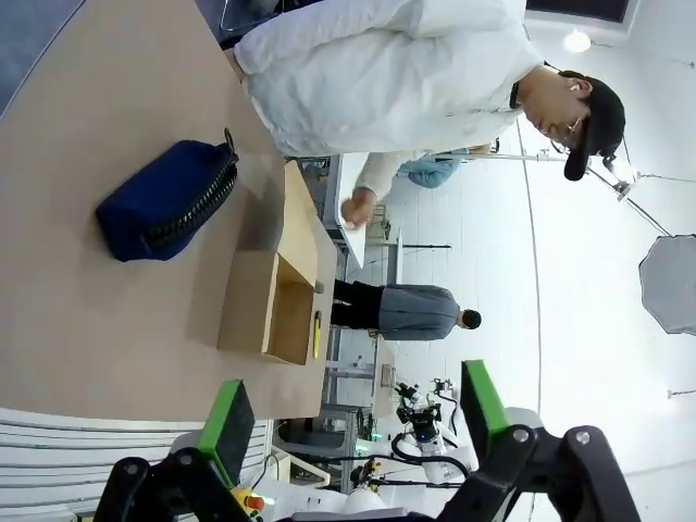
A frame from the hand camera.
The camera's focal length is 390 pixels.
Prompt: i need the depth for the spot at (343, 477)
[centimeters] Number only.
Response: 239.7

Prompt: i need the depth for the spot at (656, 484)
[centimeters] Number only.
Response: 296.8

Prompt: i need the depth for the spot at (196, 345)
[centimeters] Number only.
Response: 57.9

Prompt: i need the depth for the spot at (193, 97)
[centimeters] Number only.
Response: 53.0

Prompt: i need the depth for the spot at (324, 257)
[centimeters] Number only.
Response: 126.3

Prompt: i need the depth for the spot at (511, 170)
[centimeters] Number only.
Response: 494.0

